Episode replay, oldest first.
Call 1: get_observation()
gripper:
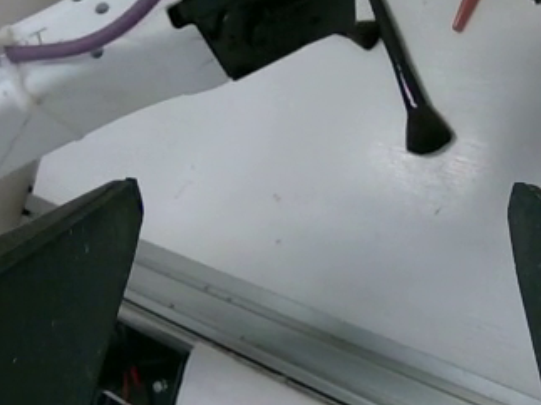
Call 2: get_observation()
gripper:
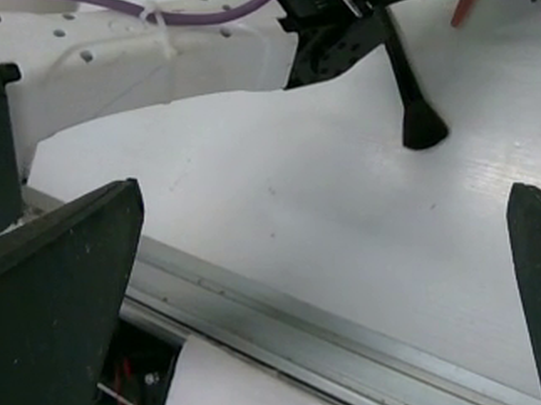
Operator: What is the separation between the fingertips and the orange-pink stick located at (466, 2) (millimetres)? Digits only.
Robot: 422
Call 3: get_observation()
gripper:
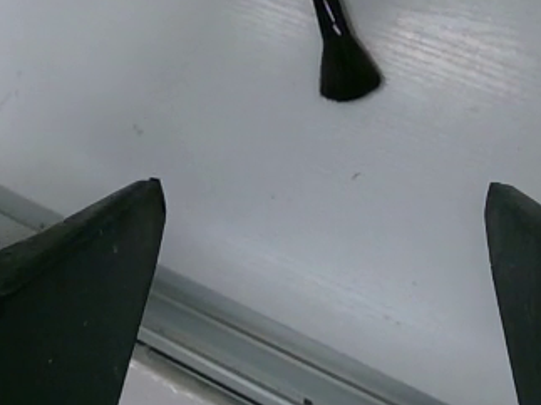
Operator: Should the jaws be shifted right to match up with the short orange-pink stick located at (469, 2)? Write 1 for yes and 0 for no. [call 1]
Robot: 1
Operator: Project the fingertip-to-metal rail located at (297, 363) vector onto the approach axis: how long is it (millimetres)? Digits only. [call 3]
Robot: 69
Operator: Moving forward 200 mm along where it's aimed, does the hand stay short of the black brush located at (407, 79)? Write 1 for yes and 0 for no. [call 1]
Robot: 1
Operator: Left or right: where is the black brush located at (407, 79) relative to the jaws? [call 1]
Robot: right
